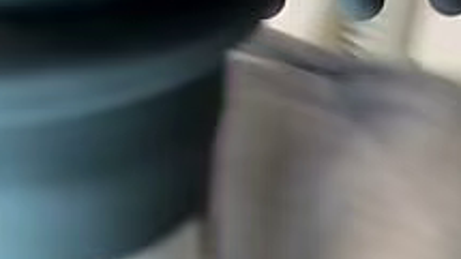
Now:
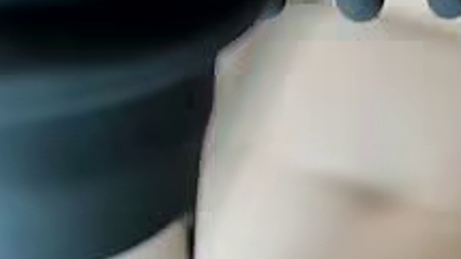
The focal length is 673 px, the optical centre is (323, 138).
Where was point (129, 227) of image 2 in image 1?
on the gripper
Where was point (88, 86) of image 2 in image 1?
on the gripper
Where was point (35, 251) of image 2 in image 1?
on the gripper
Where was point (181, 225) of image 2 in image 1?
on the gripper
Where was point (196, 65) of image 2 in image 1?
on the gripper
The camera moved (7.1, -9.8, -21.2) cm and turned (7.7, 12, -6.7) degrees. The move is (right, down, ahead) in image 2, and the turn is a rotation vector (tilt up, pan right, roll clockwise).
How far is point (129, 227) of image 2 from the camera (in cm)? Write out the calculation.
In image 1: it moves with the camera, so can't triangulate
Estimated depth ≈ 7.0 cm
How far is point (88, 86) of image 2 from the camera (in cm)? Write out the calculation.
In image 1: it moves with the camera, so can't triangulate
Estimated depth ≈ 5.7 cm
